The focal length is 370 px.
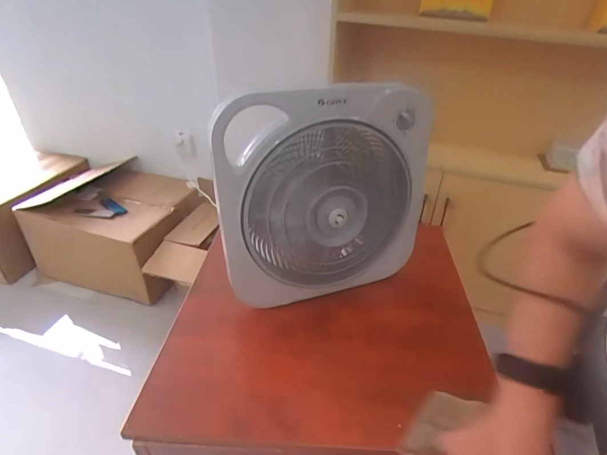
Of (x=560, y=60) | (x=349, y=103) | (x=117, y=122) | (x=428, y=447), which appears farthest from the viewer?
(x=117, y=122)

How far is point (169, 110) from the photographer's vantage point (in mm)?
1455

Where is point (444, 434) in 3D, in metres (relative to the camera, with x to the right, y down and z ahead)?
(0.169, 0.246, 0.424)

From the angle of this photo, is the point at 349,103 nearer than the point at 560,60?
Yes

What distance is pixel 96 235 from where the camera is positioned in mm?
1355

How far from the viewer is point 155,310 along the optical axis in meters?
1.554

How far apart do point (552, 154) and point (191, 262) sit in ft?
4.156

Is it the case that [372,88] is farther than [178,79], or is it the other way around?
[178,79]

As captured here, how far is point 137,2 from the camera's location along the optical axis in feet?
3.014

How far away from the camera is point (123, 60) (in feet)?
3.987

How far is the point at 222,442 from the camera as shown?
45.8 cm

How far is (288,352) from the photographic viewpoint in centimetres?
55.9

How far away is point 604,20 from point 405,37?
19.72 inches

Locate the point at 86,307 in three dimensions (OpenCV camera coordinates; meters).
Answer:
(-0.886, 0.329, 1.583)

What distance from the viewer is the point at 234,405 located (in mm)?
488

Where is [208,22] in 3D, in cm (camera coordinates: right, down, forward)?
(-22.8, -49.9, 91.2)

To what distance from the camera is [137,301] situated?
1527mm

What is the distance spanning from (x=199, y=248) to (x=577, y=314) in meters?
1.260

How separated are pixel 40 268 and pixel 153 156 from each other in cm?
64.0

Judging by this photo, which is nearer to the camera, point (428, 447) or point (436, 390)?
point (428, 447)

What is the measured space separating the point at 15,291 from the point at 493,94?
200.9 centimetres

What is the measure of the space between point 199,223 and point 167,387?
1074mm

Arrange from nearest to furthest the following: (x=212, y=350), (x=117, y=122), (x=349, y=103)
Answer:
(x=349, y=103) < (x=212, y=350) < (x=117, y=122)
